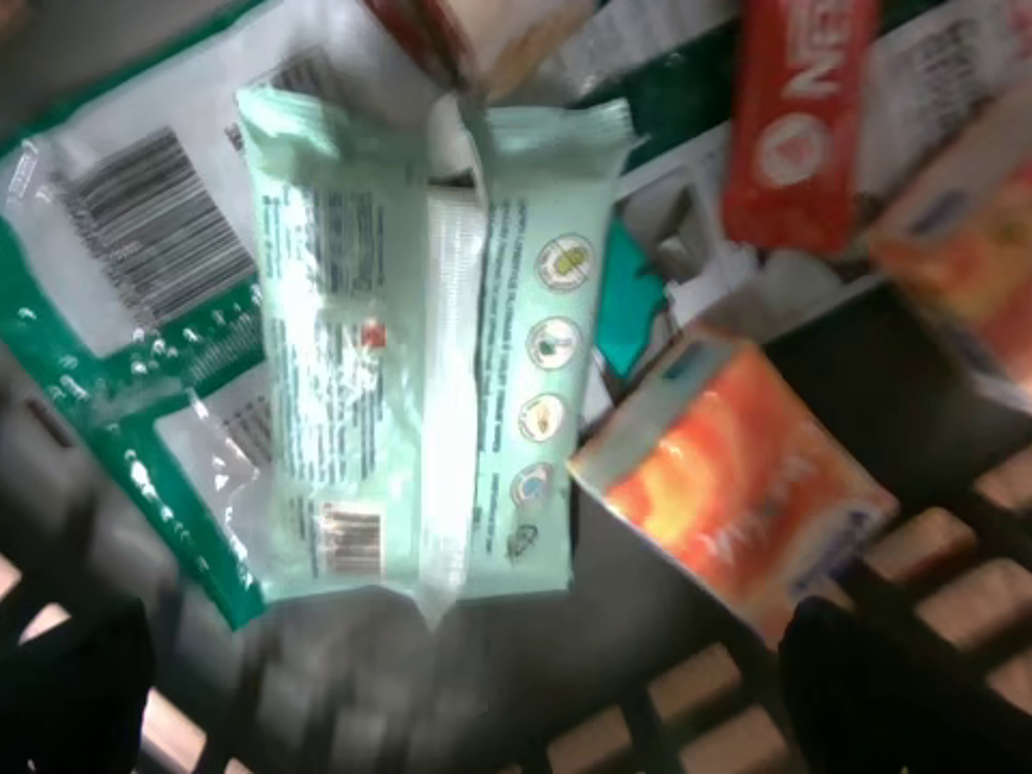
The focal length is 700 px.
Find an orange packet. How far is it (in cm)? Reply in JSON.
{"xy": [717, 465], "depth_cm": 16.5}
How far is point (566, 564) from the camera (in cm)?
19.5
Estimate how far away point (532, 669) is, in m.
0.22
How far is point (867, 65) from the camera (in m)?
0.15
